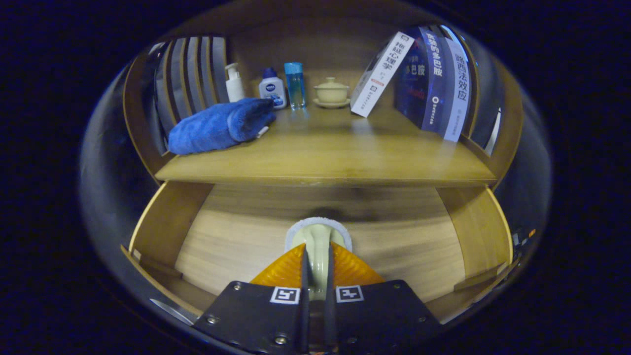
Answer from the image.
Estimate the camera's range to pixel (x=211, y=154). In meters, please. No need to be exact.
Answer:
Approximately 0.20 m.
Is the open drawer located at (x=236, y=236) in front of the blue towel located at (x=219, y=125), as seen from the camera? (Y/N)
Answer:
N.
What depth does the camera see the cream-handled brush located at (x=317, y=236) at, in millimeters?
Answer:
Approximately 145 mm.
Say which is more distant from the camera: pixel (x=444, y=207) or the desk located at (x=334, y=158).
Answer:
Pixel (x=444, y=207).
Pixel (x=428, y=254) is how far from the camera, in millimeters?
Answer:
Approximately 179 mm.
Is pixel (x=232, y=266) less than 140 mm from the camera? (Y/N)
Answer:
N.
